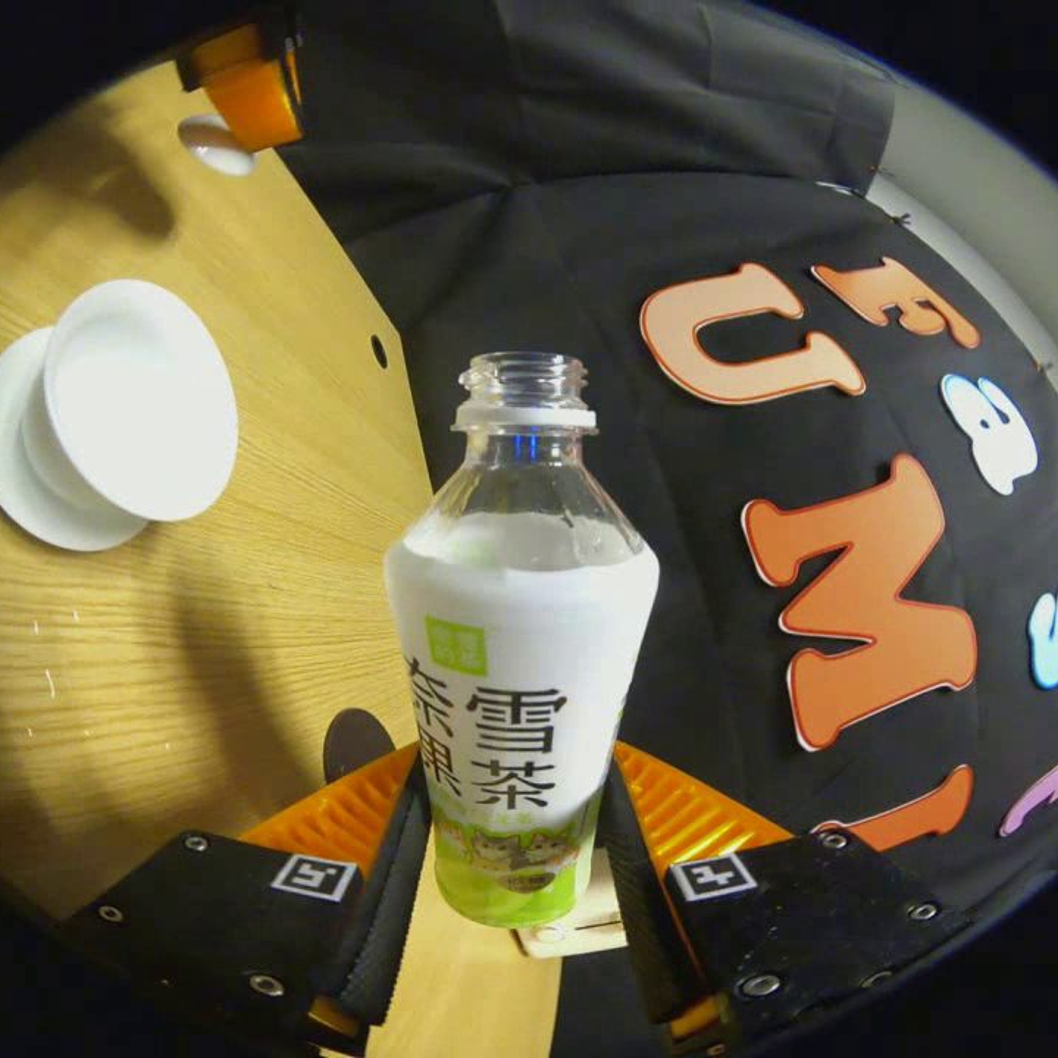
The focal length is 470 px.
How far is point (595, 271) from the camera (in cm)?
67.0
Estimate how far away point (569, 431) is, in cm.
9.2
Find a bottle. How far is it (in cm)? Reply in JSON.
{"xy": [523, 563], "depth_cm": 8.1}
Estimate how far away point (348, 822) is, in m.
0.090
